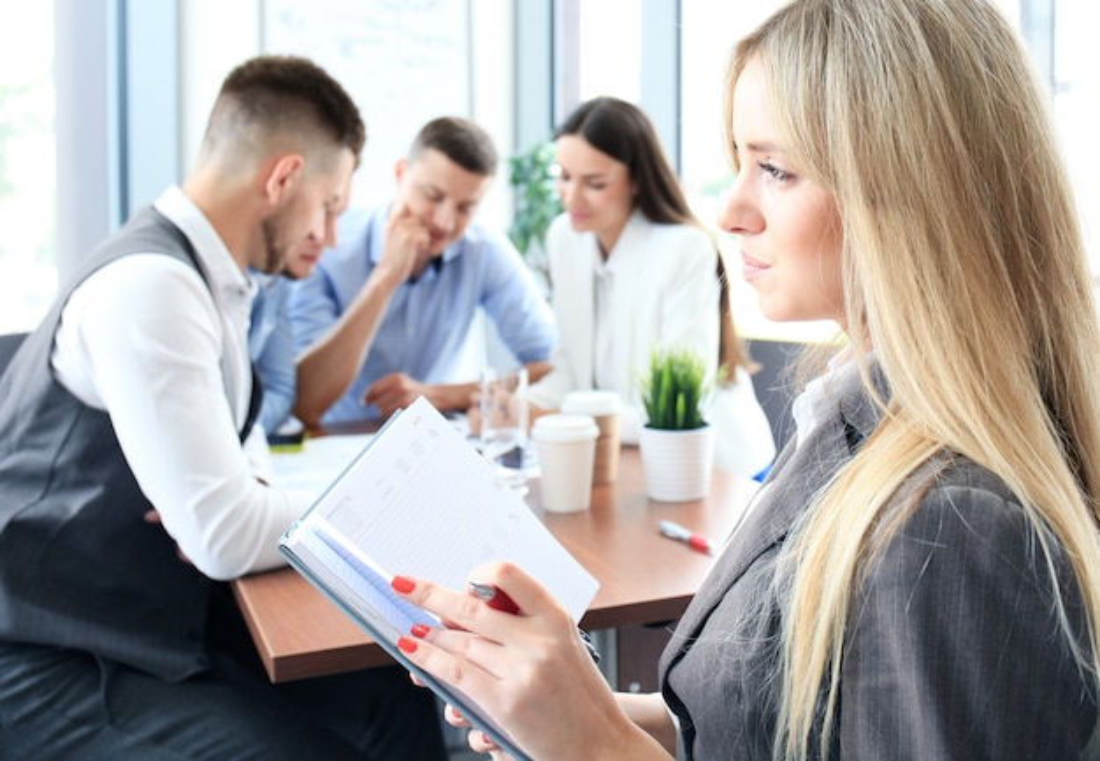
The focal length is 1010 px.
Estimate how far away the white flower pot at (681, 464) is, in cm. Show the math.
Edge pixels: (677, 430), (677, 502)
Physical size across the line of sight ≈ 12.3 cm
Apparent size = 502 − 430 = 72 px
Depth = focal length × physical size ÷ apparent size = 1010 × 12.3 ÷ 72 = 172.5 cm
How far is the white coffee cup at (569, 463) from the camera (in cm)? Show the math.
Edge pixels: (565, 414), (565, 513)
Physical size across the line of sight ≈ 16.4 cm
Apparent size = 513 − 414 = 99 px
Depth = focal length × physical size ÷ apparent size = 1010 × 16.4 ÷ 99 = 167.3 cm
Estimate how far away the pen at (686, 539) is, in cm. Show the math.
Edge pixels: (658, 524), (714, 551)
Physical size across the line of sight ≈ 9.4 cm
Apparent size = √((714 − 658)² + (551 − 524)²) = 62 px
Depth = focal length × physical size ÷ apparent size = 1010 × 9.4 ÷ 62 = 153.1 cm
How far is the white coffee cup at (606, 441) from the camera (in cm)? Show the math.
Edge pixels: (595, 390), (595, 485)
Physical size across the line of sight ≈ 17.3 cm
Apparent size = 485 − 390 = 95 px
Depth = focal length × physical size ÷ apparent size = 1010 × 17.3 ÷ 95 = 183.9 cm
